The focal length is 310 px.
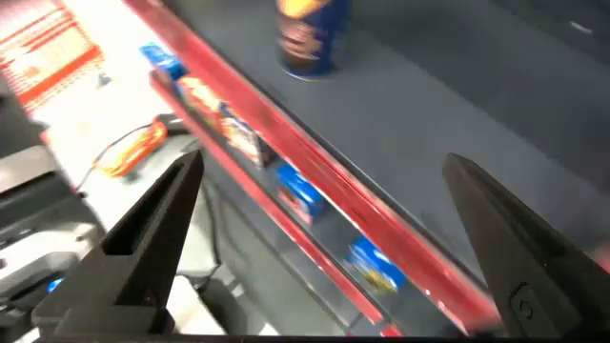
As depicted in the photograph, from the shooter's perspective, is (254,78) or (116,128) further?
(116,128)

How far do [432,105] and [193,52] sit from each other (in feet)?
0.906

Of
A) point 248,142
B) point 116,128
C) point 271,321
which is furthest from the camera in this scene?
point 116,128

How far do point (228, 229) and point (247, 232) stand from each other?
0.270 ft

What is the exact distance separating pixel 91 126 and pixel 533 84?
163.9 cm

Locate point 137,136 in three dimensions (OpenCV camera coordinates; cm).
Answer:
(-74.5, -15.5, 138.5)

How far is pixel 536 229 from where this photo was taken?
0.277 feet

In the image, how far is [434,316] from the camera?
0.622m

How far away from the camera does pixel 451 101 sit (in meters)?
0.328

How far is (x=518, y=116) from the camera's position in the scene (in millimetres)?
318

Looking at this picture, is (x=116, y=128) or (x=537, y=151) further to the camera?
(x=116, y=128)

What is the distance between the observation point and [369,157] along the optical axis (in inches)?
11.75

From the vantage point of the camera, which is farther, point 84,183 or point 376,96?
point 84,183

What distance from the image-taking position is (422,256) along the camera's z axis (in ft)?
0.881

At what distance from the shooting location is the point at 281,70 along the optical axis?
13.60 inches

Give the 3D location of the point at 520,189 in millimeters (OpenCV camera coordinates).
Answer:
(199, 16, 284)

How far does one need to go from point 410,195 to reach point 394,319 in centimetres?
44.6

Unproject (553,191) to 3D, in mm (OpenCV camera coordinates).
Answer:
(229, 18, 284)

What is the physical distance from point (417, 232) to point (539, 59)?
10.12 inches

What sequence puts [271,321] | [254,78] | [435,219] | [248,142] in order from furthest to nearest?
[271,321]
[248,142]
[254,78]
[435,219]

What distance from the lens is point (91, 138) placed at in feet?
4.582

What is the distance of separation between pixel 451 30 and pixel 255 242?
1.039 m

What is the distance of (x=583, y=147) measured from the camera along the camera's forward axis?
0.302 metres
